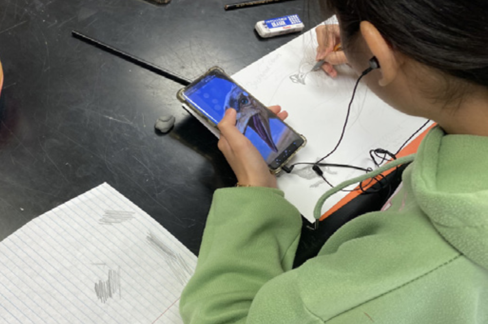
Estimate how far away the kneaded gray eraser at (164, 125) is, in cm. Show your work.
Edge pixels: (154, 124), (174, 124)
Physical span ≈ 3.1 cm
Span in the image = 174 - 154 = 20 px
Focal length ≈ 410 px
Depth = focal length · physical span / span in the image = 410 · 3.1 / 20 = 63.5 cm
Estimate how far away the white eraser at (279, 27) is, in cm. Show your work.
Edge pixels: (256, 31), (302, 22)
Physical span ≈ 9.1 cm
Span in the image = √((302 - 256)² + (31 - 22)²) = 47 px
Depth = focal length · physical span / span in the image = 410 · 9.1 / 47 = 79.4 cm
